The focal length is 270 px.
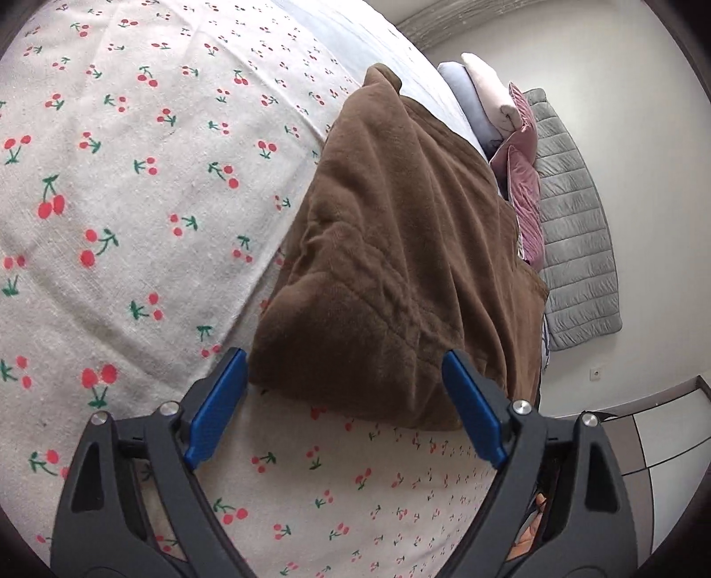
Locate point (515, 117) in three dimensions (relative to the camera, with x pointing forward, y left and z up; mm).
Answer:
(961, -834, 800)

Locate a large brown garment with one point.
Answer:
(400, 249)

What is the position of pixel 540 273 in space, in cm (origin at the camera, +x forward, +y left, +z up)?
(132.3, -116.3, 5.0)

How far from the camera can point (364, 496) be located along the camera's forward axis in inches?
5.12

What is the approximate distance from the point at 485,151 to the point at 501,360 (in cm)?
135.5

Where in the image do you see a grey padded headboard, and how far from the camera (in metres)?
[573,231], 1.189 metres

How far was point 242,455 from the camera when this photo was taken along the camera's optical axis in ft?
0.298

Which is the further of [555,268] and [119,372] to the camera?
[555,268]

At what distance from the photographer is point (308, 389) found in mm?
104

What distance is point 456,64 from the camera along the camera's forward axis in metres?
1.074

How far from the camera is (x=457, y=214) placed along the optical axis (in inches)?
8.69

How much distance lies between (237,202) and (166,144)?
4.6cm

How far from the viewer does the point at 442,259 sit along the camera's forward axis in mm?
143

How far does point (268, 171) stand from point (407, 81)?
541 millimetres

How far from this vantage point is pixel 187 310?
88mm

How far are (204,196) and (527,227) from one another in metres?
1.408

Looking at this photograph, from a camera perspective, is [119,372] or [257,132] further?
[257,132]

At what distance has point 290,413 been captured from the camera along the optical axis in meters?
0.113

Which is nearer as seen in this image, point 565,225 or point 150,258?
point 150,258

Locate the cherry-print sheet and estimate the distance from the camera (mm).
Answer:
(133, 200), 77 mm
